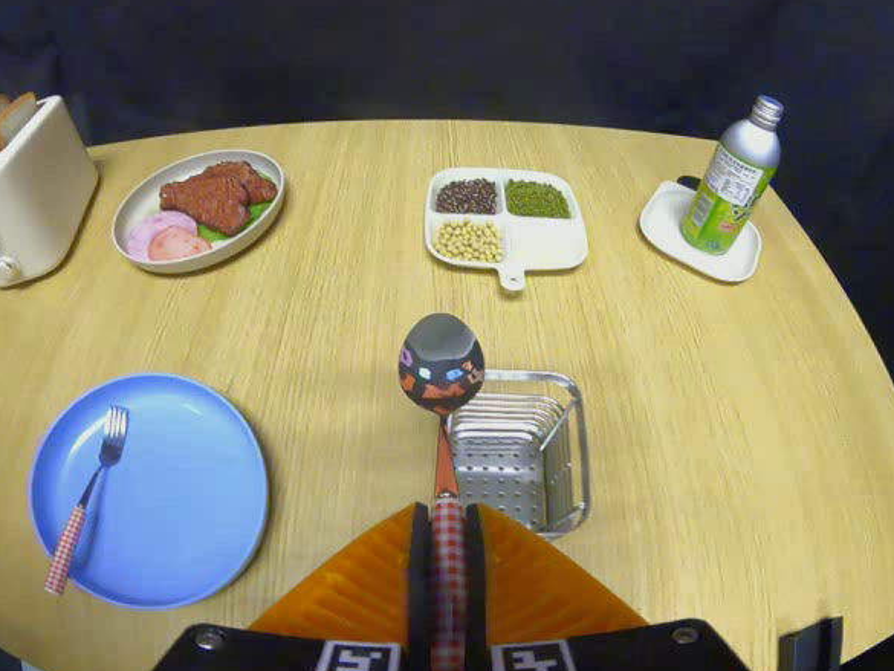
Q: I need the width of the small white tray at column 547, row 246.
A: 5.8 inches B: 11.4 inches
A: A
Q: quick check: the fork or the blue plate closer to cam?
A: the fork B: the blue plate
A: B
